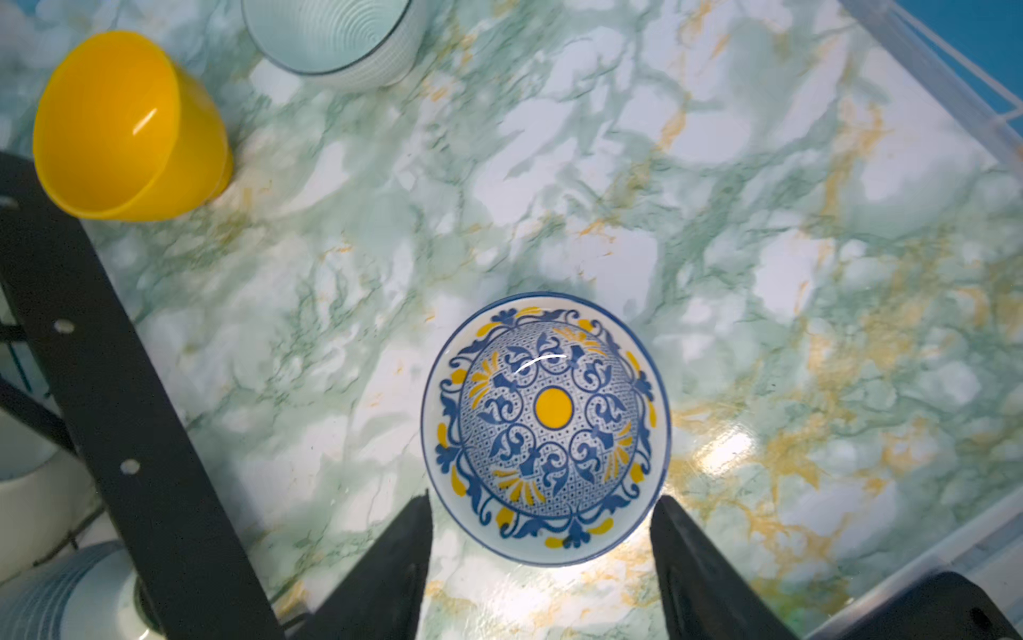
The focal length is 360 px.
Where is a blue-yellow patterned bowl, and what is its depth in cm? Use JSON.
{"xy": [547, 427], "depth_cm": 21.5}
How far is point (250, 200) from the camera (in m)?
0.27
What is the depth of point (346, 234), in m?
0.26
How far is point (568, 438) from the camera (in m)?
0.21
